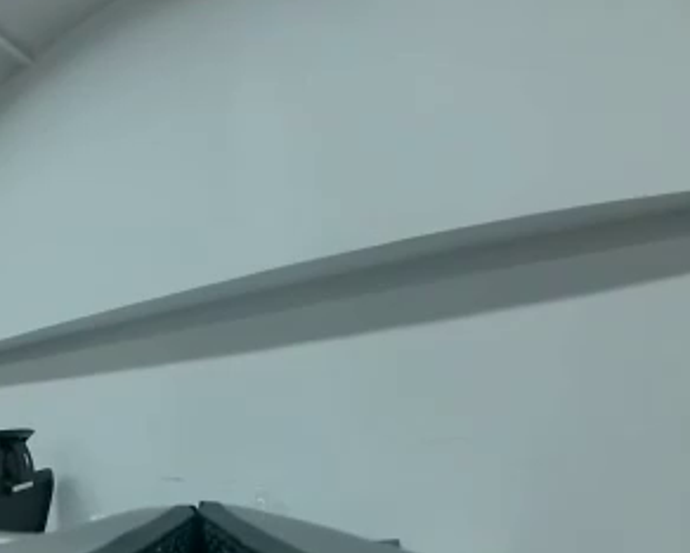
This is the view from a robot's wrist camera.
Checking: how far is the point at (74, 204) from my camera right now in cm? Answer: 93.5cm
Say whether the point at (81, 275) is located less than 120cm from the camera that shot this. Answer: yes
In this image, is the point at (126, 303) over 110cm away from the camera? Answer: no
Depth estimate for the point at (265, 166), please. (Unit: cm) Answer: 86.6cm
